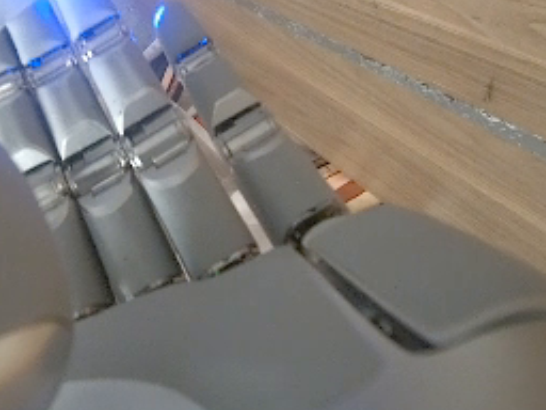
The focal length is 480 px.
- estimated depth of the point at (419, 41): 40.4 cm
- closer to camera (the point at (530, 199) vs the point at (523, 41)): the point at (523, 41)
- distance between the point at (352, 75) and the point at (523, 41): 19.1 cm
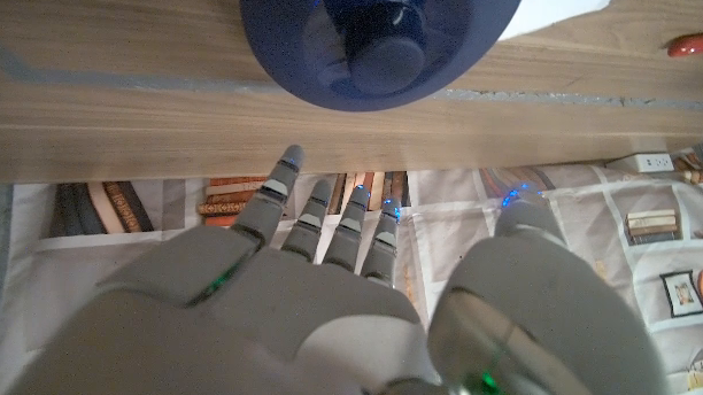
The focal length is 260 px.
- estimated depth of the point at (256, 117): 30.2 cm
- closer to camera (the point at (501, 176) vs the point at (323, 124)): the point at (323, 124)
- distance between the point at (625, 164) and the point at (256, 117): 88.6 cm
